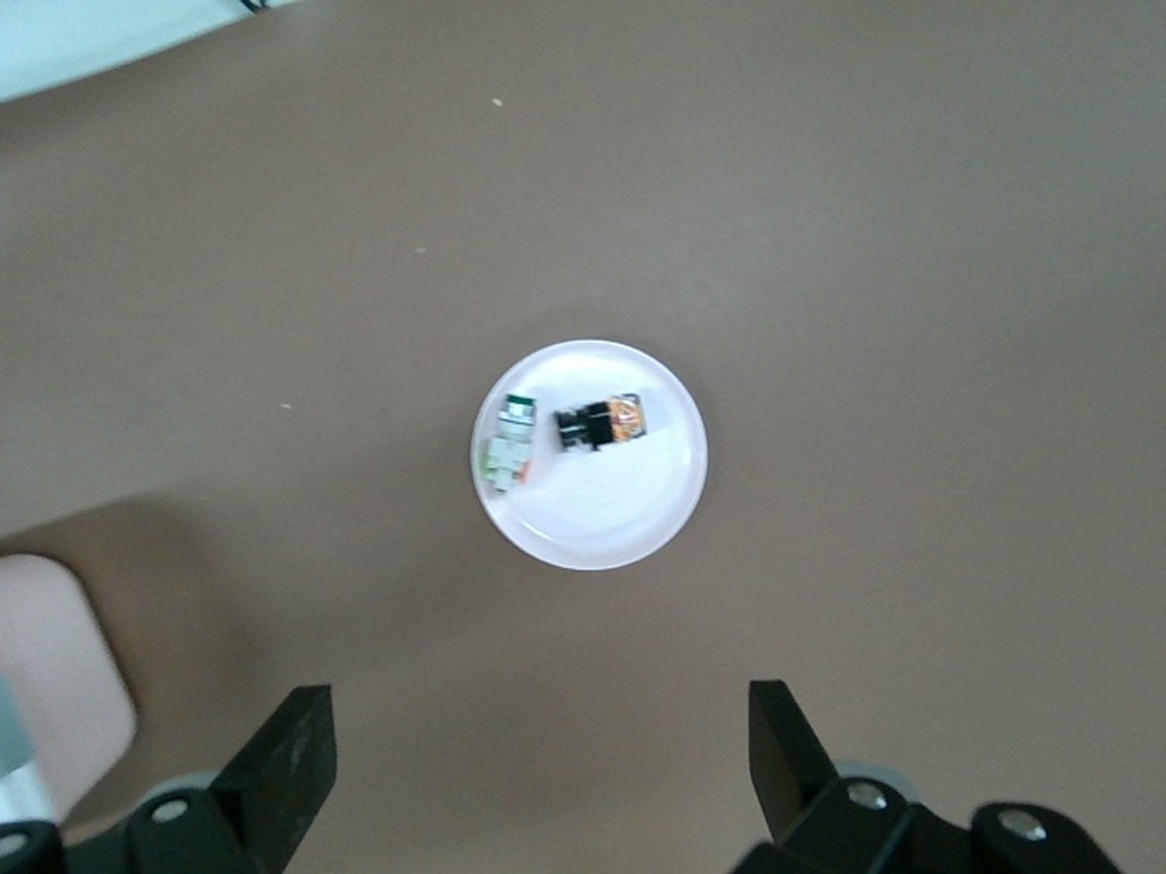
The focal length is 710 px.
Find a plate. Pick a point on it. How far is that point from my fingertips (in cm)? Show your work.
Where the fingertips would meet: pixel (540, 696), depth ≈ 16.4 cm
Plate: pixel (589, 510), depth ≈ 58.3 cm
Forward = object depth − fingertip depth = 58.3 − 16.4 = 41.9 cm
Right of the fingertips ≈ 1.2 cm
Down from the fingertips ≈ -0.1 cm
Distance = √(forward² + right² + down²) = √(41.9² + 1.2² + (-0.1)²) = 41.9 cm
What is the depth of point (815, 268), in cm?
56.1
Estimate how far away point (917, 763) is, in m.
0.61
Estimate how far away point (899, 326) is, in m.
0.57
